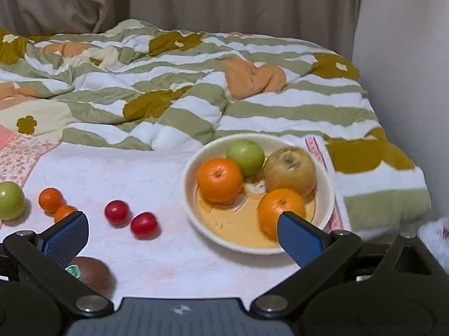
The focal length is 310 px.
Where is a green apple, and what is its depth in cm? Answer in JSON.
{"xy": [245, 157], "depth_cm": 39.9}
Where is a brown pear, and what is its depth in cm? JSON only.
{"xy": [290, 171], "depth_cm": 35.6}
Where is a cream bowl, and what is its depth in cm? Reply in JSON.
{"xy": [324, 179], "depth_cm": 37.7}
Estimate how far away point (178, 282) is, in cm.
31.7
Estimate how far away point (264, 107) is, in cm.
88.5
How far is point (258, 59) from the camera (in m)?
1.114
